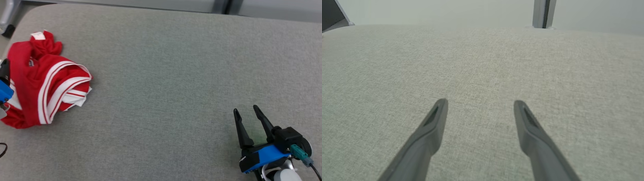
(1) How much distance separates the camera from the grey post at pixel 544,0 (cm)? Answer in JSON.
Solution: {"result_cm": 51.9}
(2) Verify: the spot at pixel 416,60 has smaller depth from the camera than the spot at pixel 500,158. Answer in JSON.
Solution: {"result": false}
(3) How much distance lies between the spot at pixel 636,87 and the grey post at pixel 544,0, point to point (cm)? Answer in JSON.
Solution: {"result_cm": 45.2}
(4) Taking depth into account, what's the distance between the spot at pixel 394,38 and the spot at pixel 424,74 (cm)? Answer in JSON.
Solution: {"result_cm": 16.9}
(5) Okay, how far behind the spot at pixel 636,87 does the spot at pixel 394,38 sit (cm)? Answer in JSON.
Solution: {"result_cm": 16.5}
(6) The spot at pixel 341,177 and the spot at pixel 424,74: which of them is farther from the lens? Answer in JSON.
Solution: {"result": "spot at pixel 424,74"}
(7) How far off is the spot at pixel 523,122 from whoever took this picture (cm)? Answer in JSON.
Solution: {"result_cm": 8.7}
